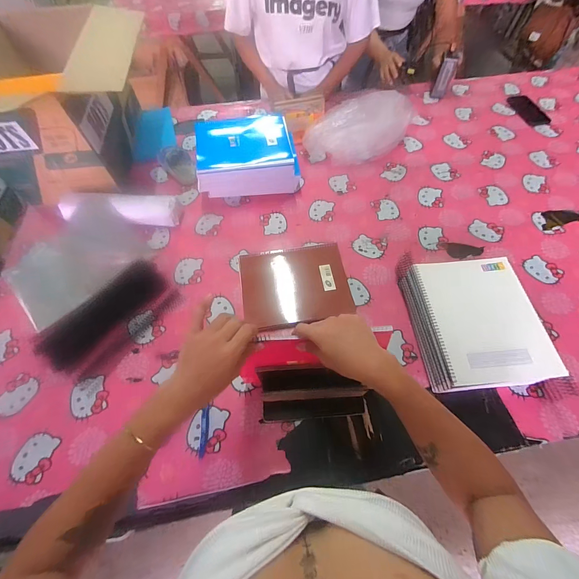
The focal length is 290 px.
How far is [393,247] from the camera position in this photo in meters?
0.774

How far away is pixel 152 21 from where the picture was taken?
5.531ft

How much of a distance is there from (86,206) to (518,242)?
3.820 ft

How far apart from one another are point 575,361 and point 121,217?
1.142 m

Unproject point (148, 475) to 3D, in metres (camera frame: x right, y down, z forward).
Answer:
(-0.258, 0.341, 0.543)

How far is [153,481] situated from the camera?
0.540 meters

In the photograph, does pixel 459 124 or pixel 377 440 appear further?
pixel 459 124

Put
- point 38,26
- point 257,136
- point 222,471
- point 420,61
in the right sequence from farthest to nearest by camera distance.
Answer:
point 420,61 → point 38,26 → point 257,136 → point 222,471

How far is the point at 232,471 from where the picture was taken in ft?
1.770

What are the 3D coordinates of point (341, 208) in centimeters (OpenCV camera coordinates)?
(15.1, -23.3, 84.6)

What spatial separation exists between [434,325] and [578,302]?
16.77 inches

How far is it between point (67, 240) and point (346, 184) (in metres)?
0.800

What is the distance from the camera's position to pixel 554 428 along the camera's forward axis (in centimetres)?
56.5

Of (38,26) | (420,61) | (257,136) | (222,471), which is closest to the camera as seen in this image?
(222,471)

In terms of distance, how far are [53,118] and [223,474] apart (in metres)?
0.849

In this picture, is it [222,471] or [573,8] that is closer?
[222,471]

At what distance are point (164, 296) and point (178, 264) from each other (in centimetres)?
9.3

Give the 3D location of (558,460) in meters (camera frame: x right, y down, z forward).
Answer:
(1.297, 0.824, 1.396)

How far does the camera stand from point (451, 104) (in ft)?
3.549

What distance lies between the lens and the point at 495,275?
0.630 meters

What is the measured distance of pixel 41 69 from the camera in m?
0.986

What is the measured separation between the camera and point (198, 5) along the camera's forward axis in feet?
5.277

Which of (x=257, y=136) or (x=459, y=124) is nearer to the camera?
(x=257, y=136)
